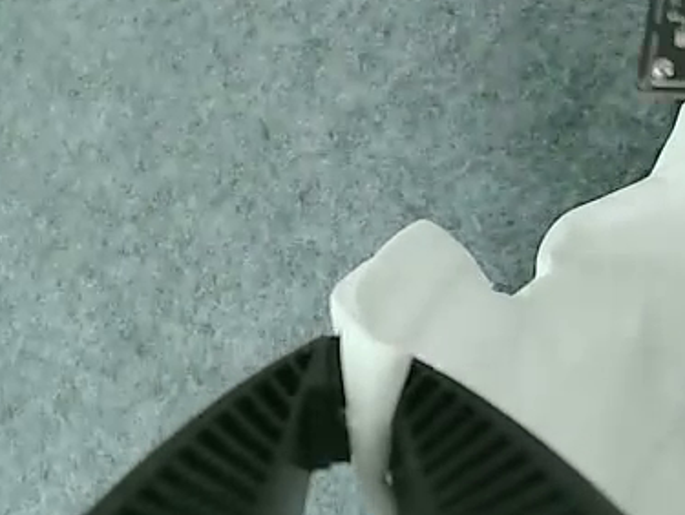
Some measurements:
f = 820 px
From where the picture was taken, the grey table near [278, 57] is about 36.8 cm away.
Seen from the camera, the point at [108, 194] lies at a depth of 39.5 cm.
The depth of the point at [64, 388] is 39.0 cm.
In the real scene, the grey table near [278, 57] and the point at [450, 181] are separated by 10.1 cm, point to point.
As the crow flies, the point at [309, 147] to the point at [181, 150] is 6.5 cm.
